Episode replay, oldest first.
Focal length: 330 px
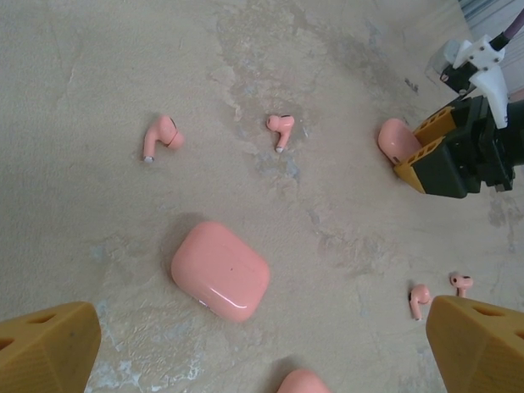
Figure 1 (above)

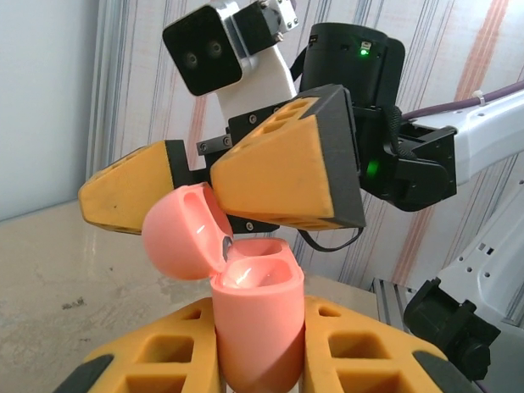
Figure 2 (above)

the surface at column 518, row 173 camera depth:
24.6 in
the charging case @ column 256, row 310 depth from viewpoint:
2.7 in
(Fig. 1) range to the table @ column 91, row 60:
8.0 in
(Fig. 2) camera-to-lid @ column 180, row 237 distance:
3.1 in
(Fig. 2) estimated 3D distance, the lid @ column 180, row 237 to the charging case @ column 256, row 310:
1.0 in
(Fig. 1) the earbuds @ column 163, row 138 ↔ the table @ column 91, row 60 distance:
2.6 in
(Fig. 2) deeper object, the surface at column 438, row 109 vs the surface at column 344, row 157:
the surface at column 438, row 109
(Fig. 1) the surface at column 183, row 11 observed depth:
10.1 in
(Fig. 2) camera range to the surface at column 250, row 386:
2.8 in
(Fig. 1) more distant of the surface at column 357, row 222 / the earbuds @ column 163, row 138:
the surface at column 357, row 222
